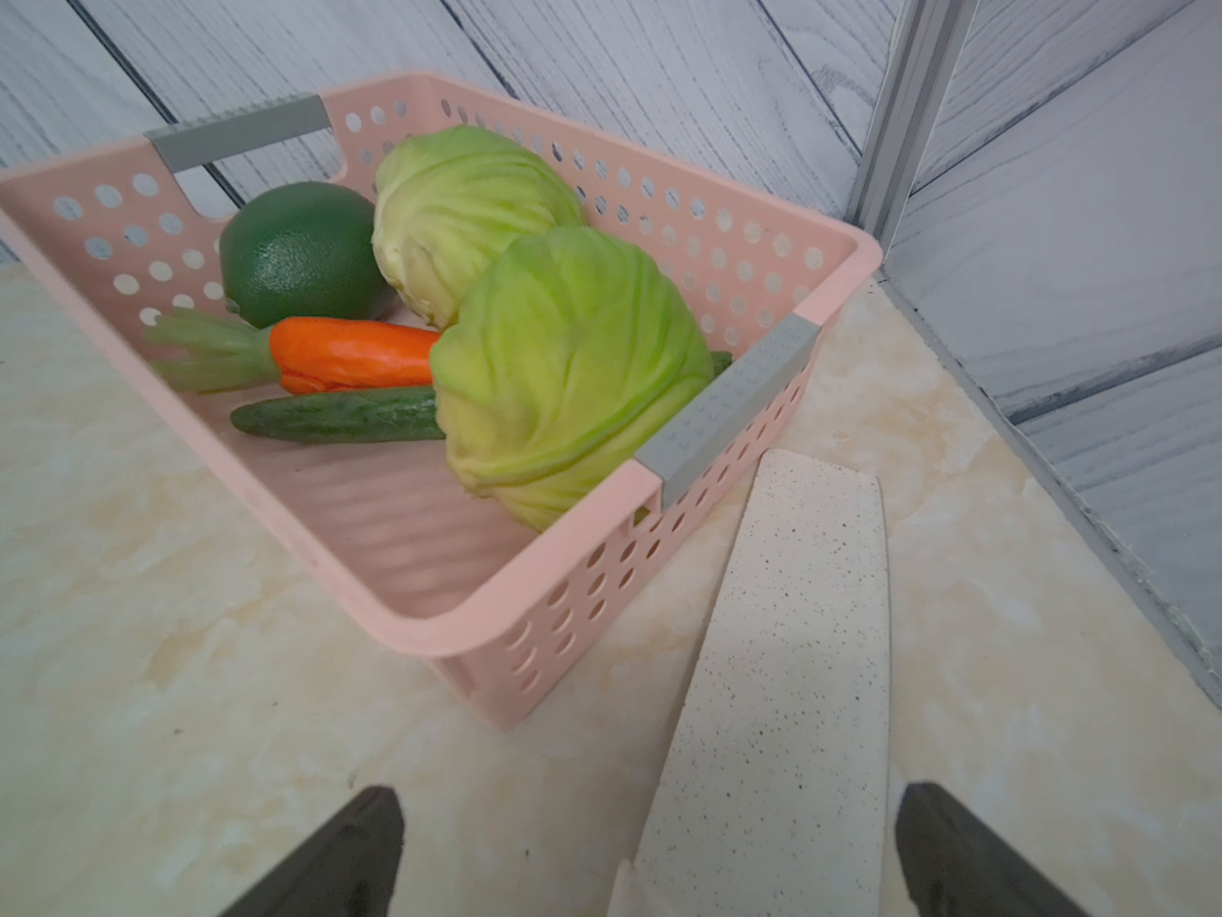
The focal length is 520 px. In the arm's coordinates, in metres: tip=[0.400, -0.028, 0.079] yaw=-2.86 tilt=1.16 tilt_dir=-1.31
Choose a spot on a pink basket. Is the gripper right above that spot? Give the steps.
Pink basket: pixel (477, 622)
Spot straight below the gripper: (645, 841)
Error right in the picture: about -0.033 m
Error up in the picture: about 0.021 m
Picture right, in the arm's axes = (cos(yaw), sin(yaw)) = (cos(-2.86), sin(-2.86)) = (-0.961, -0.278)
Picture up, in the arm's axes = (-sin(yaw), cos(yaw)) = (0.278, -0.961)
Move = error right * picture right + error up * picture up = -0.033 * (-0.961, -0.278) + 0.021 * (0.278, -0.961) = (0.038, -0.011) m
New position = tip + move = (0.400, -0.028) + (0.038, -0.011) = (0.438, -0.039) m
Length of the move = sqrt(0.038^2 + (-0.011)^2) = 0.040 m
Lined up (within 0.02 m)? 0.040 >= 0.02, so no
